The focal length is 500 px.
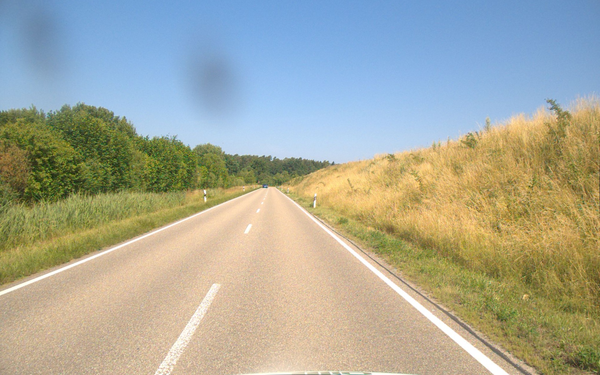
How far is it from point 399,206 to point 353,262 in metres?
10.5

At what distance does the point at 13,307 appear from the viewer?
6.25 metres

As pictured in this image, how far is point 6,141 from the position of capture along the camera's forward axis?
24900 mm

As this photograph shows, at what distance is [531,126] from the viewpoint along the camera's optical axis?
19.6 meters

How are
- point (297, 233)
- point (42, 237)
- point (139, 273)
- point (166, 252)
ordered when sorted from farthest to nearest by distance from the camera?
point (297, 233) → point (42, 237) → point (166, 252) → point (139, 273)

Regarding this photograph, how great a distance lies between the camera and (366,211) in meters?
23.3

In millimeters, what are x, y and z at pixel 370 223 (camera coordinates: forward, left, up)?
(20964, -2705, -1561)

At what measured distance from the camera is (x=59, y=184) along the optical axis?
92.4ft

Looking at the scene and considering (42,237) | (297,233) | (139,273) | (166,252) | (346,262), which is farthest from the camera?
(297,233)

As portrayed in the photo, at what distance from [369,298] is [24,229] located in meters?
9.34

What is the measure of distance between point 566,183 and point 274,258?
7.07m

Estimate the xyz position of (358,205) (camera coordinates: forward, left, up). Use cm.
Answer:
(2464, -263, -97)

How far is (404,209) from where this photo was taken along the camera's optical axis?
19.9 m

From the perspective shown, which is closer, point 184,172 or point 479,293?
point 479,293

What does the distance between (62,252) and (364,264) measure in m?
5.96

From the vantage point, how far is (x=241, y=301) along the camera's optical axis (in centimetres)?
671

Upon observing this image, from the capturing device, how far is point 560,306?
22.9ft

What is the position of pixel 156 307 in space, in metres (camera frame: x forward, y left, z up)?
(6.31, 1.85, -1.47)

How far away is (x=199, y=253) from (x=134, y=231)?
4322mm

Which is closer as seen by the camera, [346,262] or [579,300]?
[579,300]

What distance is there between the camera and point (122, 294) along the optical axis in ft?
23.1

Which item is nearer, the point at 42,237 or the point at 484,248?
the point at 484,248

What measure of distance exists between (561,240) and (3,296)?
800 cm
